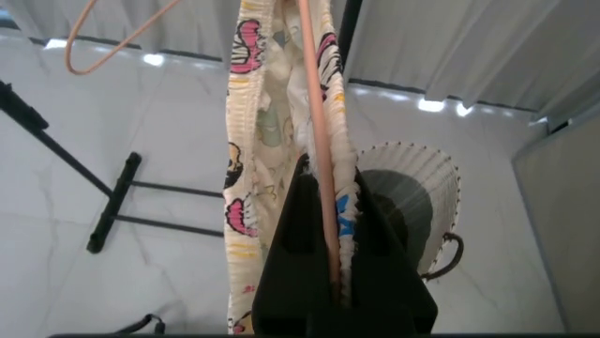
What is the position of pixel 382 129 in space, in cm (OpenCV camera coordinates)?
(39.7, -18.7, 144.0)

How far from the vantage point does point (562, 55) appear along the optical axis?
4.293ft

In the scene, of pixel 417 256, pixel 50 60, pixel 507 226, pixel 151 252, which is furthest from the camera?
pixel 50 60

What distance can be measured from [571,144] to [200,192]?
145.2cm

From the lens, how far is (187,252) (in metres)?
1.095

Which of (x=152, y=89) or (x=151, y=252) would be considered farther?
(x=152, y=89)

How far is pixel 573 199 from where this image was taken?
1.121 metres

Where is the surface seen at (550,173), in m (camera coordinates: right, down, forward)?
(1.027, 0.019, 1.219)

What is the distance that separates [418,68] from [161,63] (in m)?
1.250

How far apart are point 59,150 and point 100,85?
0.711 meters

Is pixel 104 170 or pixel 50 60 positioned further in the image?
pixel 50 60

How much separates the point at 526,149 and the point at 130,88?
1.909m

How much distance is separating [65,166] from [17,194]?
0.181 meters

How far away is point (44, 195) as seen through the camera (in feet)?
3.742

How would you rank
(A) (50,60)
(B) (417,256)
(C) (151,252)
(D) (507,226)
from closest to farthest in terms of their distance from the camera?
(B) (417,256) → (C) (151,252) → (D) (507,226) → (A) (50,60)

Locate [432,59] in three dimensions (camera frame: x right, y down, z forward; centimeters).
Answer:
(61.3, -49.6, 137.6)

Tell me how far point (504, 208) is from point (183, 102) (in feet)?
4.934

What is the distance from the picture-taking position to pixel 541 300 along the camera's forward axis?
112.4 centimetres

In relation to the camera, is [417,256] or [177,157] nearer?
[417,256]

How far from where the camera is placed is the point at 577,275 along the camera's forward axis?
1.078m

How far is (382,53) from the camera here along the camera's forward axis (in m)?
1.377

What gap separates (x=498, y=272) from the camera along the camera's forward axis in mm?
1159

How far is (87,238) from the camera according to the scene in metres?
1.082
